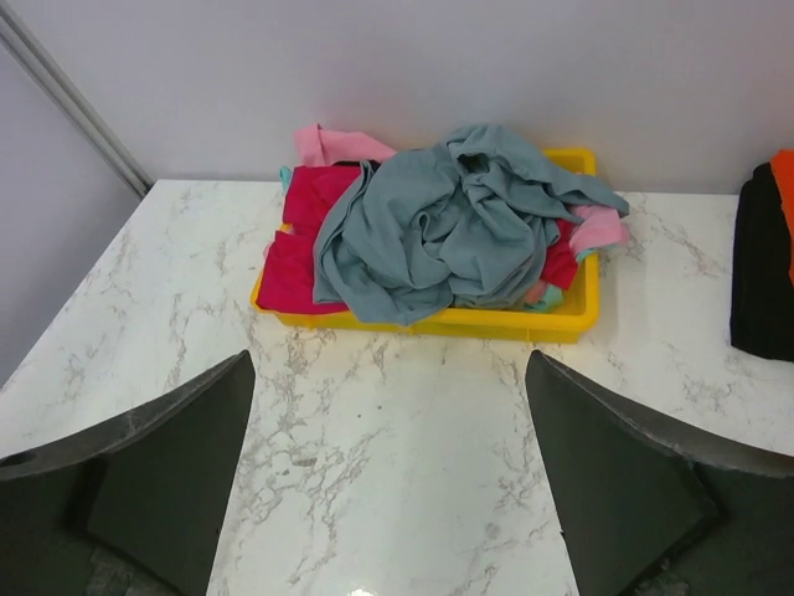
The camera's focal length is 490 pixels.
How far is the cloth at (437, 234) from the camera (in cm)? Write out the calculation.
Physical size ≈ 30.7 cm
Opposite edges: (315, 279), (594, 178)
Size in pixels = √((594 - 315)² + (279 - 178)²) = 297 px
Depth = focal length × physical size / size in pixels = 490 × 30.7 / 297 = 50.6 cm
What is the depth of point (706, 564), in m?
0.07
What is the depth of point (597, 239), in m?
0.47
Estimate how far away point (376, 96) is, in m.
0.59
